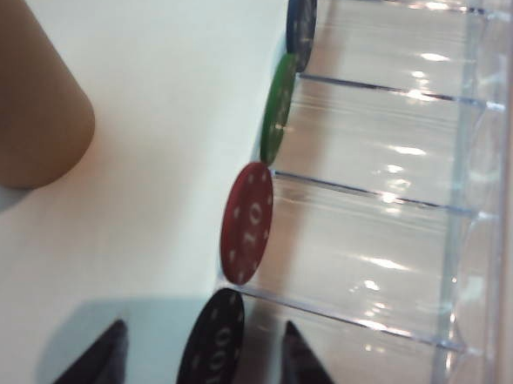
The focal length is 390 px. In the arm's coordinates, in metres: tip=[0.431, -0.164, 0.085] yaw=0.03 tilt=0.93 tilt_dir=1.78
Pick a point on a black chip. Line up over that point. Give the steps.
Black chip: pixel (212, 340)
Going straight down, the gripper lands at: (207, 336)
Offset right in the picture ≈ 0.000 m
Offset up in the picture ≈ -0.001 m
Picture right, in the arm's axes = (cos(yaw), sin(yaw)) = (cos(0.03), sin(0.03)) = (1.000, 0.030)
Picture up, in the arm's axes = (-sin(yaw), cos(yaw)) = (-0.030, 1.000)
Move = offset right * picture right + offset up * picture up = 0.000 * (1.000, 0.030) + (-0.001) * (-0.030, 1.000) = (0.000, -0.001) m
Target = tip + move = (0.431, -0.164) + (0.000, -0.001) = (0.431, -0.165) m
Distance to move = sqrt(0.000^2 + (-0.001)^2) = 0.001 m
Lined up before moving (within 0.02 m)? 0.001 < 0.02, so yes
